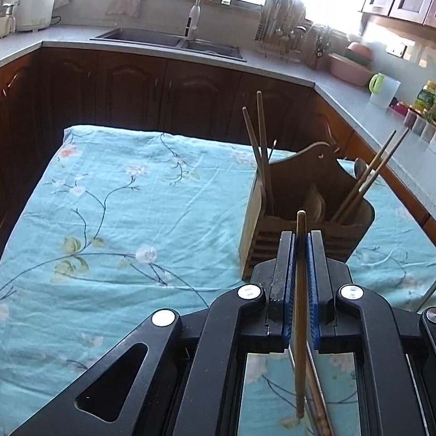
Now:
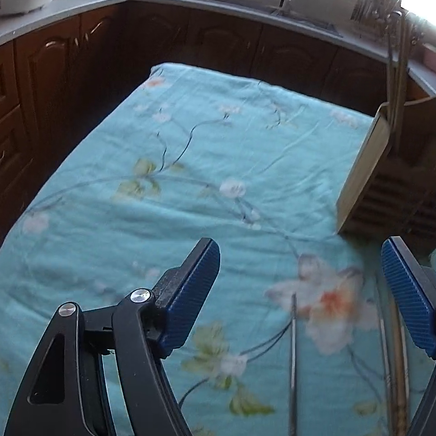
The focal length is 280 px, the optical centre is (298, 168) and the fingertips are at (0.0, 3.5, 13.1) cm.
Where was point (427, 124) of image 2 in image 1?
[306, 173]
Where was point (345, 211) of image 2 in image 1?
[243, 259]
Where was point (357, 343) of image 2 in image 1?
[271, 372]
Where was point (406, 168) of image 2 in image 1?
[285, 222]
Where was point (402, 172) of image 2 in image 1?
[282, 226]
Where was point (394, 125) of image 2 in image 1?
[264, 189]
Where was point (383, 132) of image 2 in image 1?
[258, 195]
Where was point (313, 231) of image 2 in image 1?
[220, 281]
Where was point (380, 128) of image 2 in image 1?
[258, 187]
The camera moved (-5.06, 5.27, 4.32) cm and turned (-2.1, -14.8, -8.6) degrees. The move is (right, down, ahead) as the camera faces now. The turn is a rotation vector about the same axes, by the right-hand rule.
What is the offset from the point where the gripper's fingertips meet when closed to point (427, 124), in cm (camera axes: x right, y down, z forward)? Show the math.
Same point in image 1: (306, 173)
Lens distortion: too large to triangulate
Estimated depth ≈ 28.8 cm
Right of the camera ≈ 14.6 cm
Down from the camera ≈ -4.9 cm
From the fingertips = (right, down, depth) - fingertips = (14.6, -4.9, 28.8) - (0.0, 3.5, 13.1) = (14.6, -8.4, 15.7) cm
Would closing now pinch that exact spot? no
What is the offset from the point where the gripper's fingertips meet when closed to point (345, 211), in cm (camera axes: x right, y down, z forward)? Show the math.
Same point in image 1: (243, 259)
Lens distortion: too large to triangulate
Estimated depth ≈ 31.4 cm
Right of the camera ≈ 5.4 cm
Down from the camera ≈ 4.9 cm
From the fingertips = (right, down, depth) - fingertips = (5.4, 4.9, 31.4) - (0.0, 3.5, 13.1) = (5.4, 1.4, 18.3) cm
Would closing now pinch that exact spot? no
